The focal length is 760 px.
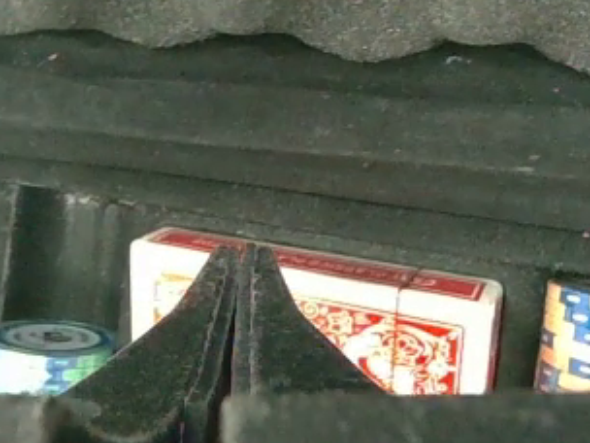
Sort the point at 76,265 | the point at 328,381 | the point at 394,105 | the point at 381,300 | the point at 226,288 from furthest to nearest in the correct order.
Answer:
the point at 76,265
the point at 381,300
the point at 394,105
the point at 226,288
the point at 328,381

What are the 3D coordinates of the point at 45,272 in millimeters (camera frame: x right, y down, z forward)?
(-76, 16, 232)

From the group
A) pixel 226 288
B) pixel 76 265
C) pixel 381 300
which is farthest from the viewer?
pixel 76 265

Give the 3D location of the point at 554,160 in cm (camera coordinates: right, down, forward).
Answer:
(4.7, -1.1, 13.7)

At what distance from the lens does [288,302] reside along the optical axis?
11.3 cm

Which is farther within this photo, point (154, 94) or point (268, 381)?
point (154, 94)

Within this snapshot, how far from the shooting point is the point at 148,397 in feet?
0.258

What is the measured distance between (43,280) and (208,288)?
130 mm

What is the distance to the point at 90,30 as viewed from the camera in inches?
7.07

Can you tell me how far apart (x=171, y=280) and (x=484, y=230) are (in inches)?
3.11

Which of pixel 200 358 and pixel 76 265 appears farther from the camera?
pixel 76 265

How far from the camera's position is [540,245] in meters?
0.159

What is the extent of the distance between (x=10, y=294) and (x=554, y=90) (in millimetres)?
165

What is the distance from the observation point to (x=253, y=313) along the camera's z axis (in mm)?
107

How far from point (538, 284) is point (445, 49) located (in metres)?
0.057

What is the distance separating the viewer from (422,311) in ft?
0.562

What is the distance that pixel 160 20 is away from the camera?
0.565ft

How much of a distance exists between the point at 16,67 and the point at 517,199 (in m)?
0.122

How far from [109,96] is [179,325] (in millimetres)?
82

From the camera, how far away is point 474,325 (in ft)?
0.553

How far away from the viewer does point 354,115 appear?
0.496ft

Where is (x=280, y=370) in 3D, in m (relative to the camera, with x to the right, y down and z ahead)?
(-0.002, 0.017, 0.087)
